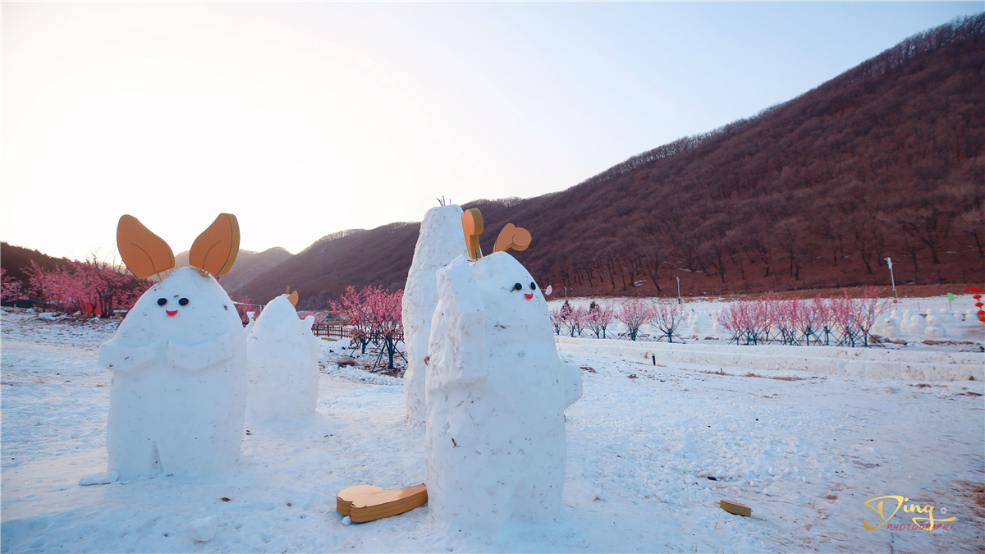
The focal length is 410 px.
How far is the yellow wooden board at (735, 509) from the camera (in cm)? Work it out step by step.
Opposite edges: (719, 504), (751, 512)
Real size ≈ 32.5 cm
Size in the image = √((751 − 719)² + (512 − 504)²) = 33 px
Distance = focal length × real size ÷ size in the image = 410 × 32.5 ÷ 33 = 403.8 cm
